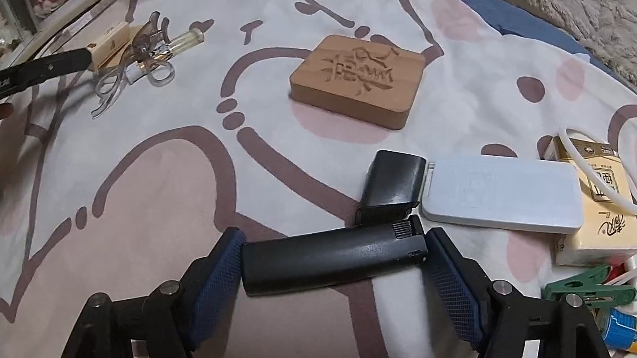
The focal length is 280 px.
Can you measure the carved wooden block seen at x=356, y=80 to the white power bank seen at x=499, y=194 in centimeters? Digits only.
10.2
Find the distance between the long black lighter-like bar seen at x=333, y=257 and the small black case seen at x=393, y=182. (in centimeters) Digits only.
3.8
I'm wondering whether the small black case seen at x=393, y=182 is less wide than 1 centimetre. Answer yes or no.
No
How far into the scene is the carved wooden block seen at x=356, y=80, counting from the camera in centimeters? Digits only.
15.9
